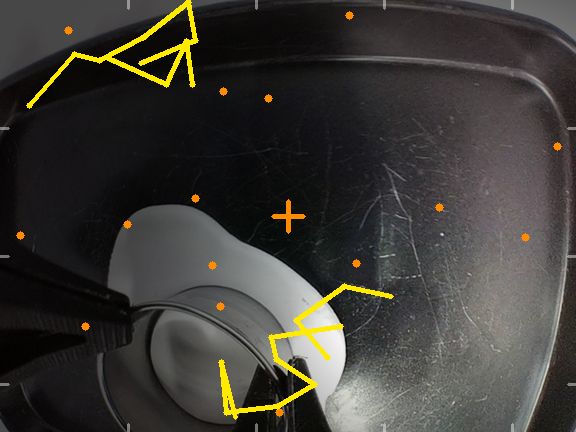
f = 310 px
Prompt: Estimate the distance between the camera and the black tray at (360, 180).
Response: 10.6 cm

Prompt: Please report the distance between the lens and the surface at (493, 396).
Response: 9.8 cm

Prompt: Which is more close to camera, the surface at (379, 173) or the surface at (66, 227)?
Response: The surface at (379, 173)

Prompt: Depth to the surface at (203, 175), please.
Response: 11.3 cm

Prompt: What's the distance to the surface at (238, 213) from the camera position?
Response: 11.1 cm

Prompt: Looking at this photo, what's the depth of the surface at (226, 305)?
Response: 10.7 cm

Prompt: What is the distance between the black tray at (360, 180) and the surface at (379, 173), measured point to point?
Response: 0.7 cm

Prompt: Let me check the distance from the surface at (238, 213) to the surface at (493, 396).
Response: 13.6 cm

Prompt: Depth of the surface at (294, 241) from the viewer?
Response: 10.9 cm

